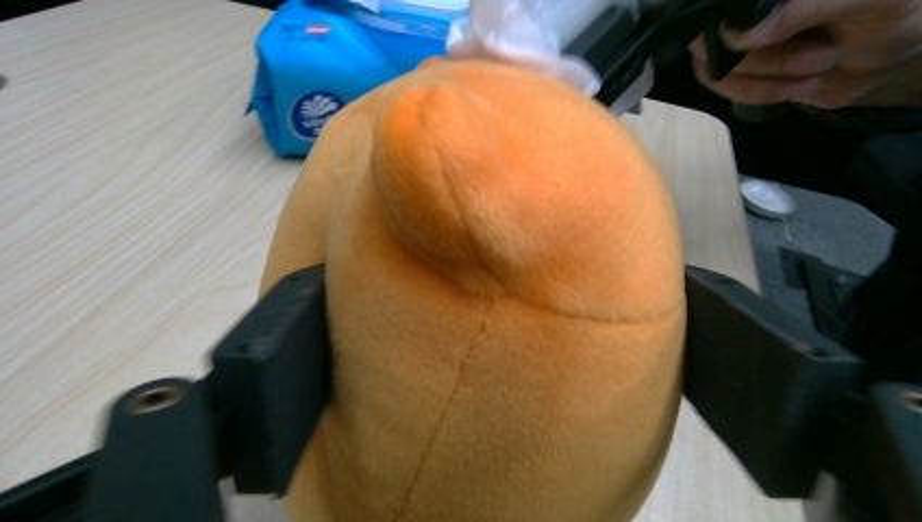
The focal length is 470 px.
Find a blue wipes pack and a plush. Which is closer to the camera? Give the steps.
Blue wipes pack: at (333, 46), depth ~ 25.8 cm
Plush: at (481, 212), depth ~ 6.2 cm
Depths: 6.2 < 25.8
Answer: plush
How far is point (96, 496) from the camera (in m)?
0.047
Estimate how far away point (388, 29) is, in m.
0.264
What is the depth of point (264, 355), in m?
0.063
